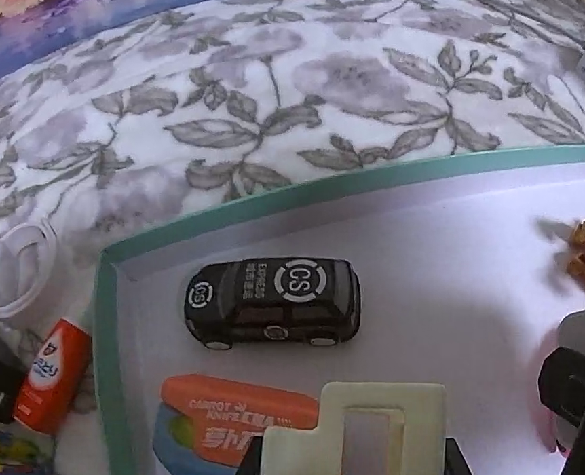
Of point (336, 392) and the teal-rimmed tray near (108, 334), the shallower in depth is point (336, 392).
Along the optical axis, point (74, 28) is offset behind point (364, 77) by 0.084m.
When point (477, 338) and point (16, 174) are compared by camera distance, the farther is point (16, 174).
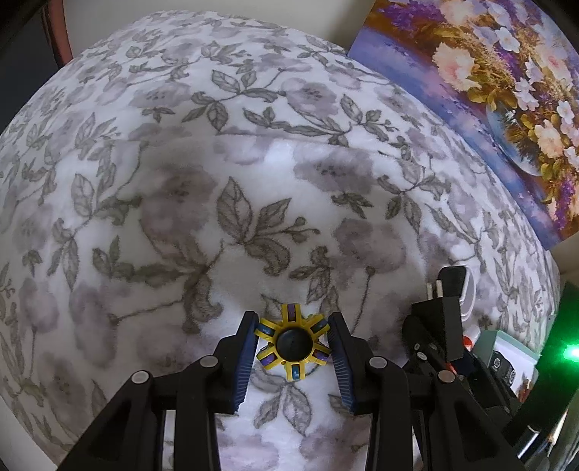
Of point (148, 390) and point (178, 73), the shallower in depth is point (148, 390).
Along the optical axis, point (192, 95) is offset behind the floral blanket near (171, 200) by 0.040m.
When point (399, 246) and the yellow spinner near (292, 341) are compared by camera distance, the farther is point (399, 246).
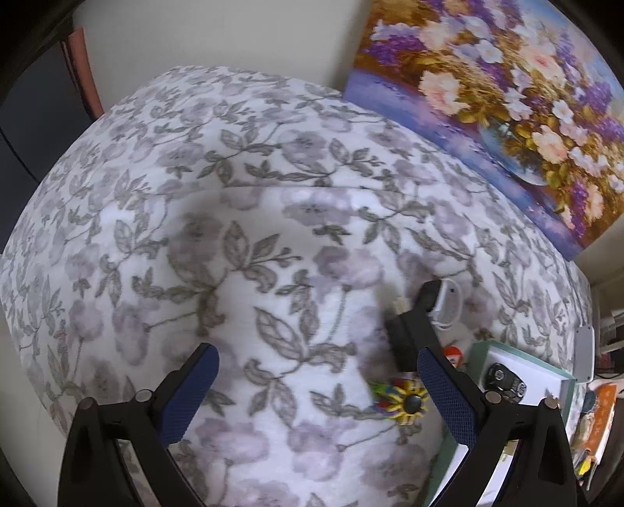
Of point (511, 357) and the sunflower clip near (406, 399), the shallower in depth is the sunflower clip near (406, 399).
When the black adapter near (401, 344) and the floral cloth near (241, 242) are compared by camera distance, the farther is the floral cloth.
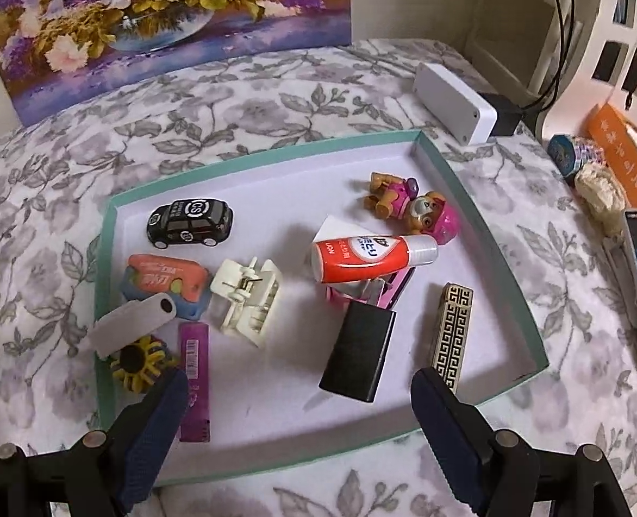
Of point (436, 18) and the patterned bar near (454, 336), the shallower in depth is the patterned bar near (454, 336).
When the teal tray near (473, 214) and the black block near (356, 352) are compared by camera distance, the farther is the teal tray.
